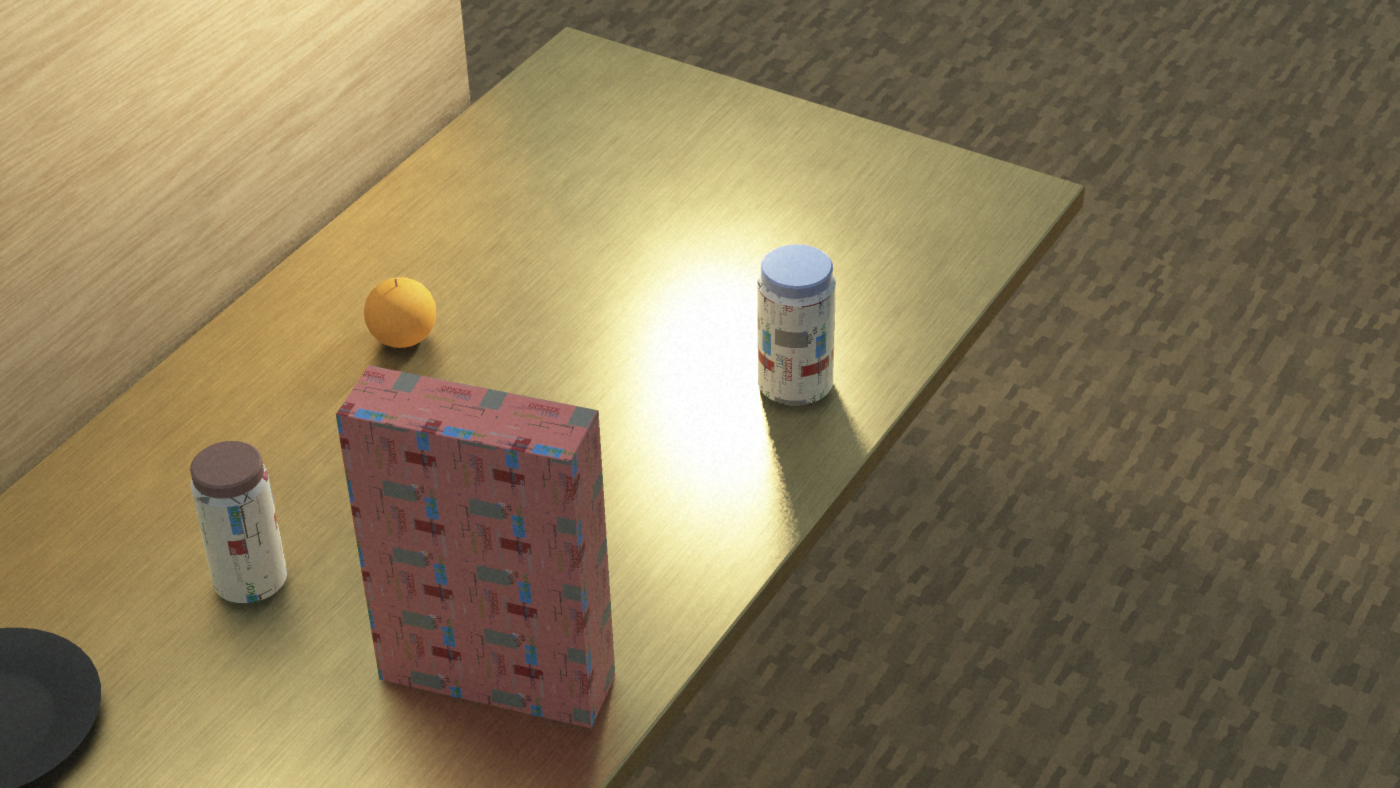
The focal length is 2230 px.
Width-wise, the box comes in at 0.2 metres.
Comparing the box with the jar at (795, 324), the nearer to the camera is the box.
